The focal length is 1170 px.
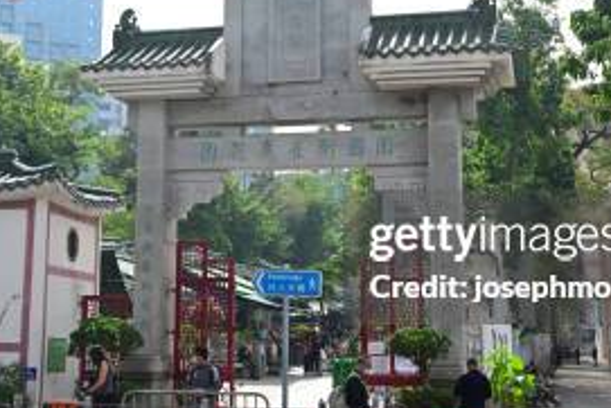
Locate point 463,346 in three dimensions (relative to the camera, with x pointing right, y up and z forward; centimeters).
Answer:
(229, -206, 1757)

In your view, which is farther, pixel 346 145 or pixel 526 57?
pixel 526 57

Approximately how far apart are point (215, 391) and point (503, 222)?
875 inches

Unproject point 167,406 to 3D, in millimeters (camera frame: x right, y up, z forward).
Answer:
(-1899, -2780, 16280)

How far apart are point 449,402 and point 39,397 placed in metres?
7.05

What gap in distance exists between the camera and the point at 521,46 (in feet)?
125

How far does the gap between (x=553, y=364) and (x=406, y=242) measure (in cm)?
1241

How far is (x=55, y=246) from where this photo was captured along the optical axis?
67.3 ft

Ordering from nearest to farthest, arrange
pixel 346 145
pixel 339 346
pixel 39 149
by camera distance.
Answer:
pixel 346 145, pixel 39 149, pixel 339 346

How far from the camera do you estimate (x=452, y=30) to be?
17.8m

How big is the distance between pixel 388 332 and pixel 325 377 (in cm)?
2241

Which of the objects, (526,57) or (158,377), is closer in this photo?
(158,377)

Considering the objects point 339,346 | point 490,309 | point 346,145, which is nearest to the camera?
point 346,145

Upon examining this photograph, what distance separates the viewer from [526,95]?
119 feet

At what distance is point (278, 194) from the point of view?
77.1 m

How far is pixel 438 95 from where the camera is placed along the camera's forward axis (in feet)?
58.0

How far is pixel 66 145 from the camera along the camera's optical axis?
1711 inches

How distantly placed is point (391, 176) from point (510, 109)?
1911cm

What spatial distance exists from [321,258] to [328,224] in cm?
326

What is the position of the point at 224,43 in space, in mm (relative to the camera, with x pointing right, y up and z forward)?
(-1287, 2543, 18446)

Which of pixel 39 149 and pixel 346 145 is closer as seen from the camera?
pixel 346 145

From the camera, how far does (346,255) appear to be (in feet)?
163

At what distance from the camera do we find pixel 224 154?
1846 cm
